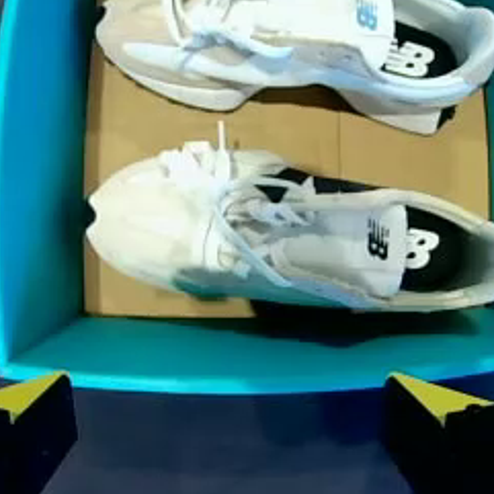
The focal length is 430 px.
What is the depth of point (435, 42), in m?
0.292
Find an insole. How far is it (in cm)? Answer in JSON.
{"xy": [417, 56], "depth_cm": 29.4}
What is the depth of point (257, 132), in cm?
33.6
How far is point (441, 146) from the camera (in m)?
0.338
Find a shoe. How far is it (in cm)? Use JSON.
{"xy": [208, 37], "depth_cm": 24.9}
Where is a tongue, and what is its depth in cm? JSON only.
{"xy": [353, 247], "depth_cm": 23.4}
